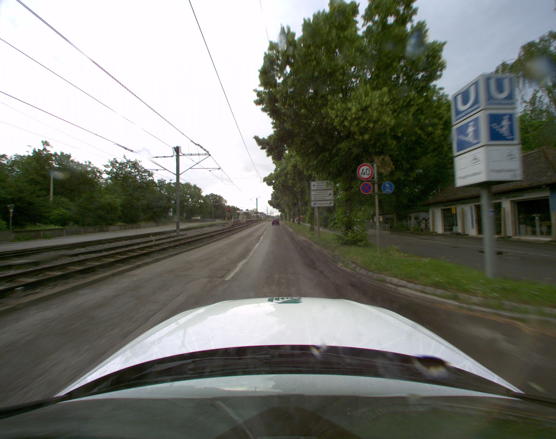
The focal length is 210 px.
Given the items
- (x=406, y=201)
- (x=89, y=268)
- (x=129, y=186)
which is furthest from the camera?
(x=129, y=186)

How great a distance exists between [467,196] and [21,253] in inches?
1080

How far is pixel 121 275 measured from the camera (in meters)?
5.76

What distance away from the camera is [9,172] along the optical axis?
1466 cm

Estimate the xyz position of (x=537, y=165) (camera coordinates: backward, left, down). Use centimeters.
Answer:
(-1299, -1595, -324)

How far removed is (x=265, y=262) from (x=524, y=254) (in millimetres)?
9541

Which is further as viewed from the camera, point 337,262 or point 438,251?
point 438,251

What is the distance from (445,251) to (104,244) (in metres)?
17.9

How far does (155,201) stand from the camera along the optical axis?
50104 millimetres

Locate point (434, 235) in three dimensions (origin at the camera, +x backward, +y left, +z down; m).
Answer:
(-16.88, -12.34, 1.42)

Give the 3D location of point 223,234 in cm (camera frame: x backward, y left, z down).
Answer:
(-1991, 559, 150)

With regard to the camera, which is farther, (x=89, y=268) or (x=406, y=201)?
(x=406, y=201)

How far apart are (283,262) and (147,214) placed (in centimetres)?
5625

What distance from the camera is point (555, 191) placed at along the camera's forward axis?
1142 centimetres

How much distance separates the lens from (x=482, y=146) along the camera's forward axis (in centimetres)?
418

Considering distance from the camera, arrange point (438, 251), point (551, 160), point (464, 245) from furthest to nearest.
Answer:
point (551, 160) > point (464, 245) > point (438, 251)

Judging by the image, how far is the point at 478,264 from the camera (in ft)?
20.1

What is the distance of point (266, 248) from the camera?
11.6 m

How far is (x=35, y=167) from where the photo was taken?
3864 cm

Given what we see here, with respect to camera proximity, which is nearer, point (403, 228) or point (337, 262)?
point (337, 262)

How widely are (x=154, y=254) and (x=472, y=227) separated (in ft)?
71.8

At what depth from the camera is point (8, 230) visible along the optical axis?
18593 mm

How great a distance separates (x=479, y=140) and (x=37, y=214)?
3868 cm
